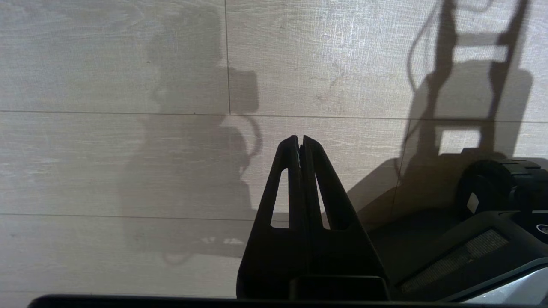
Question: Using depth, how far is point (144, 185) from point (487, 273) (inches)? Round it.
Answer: 19 inches

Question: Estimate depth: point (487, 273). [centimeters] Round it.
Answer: 25 centimeters

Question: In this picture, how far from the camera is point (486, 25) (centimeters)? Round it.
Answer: 38 centimeters

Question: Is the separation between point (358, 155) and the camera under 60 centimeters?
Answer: Yes

